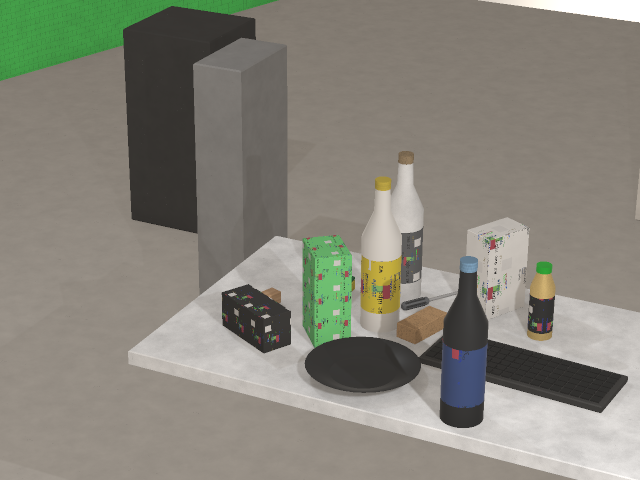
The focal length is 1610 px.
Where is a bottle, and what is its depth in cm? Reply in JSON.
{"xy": [541, 303], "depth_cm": 301.7}
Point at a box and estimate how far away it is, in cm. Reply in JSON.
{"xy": [421, 325], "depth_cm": 303.5}
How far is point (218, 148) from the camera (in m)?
4.41
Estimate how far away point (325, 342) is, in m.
3.02
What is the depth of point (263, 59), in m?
4.39
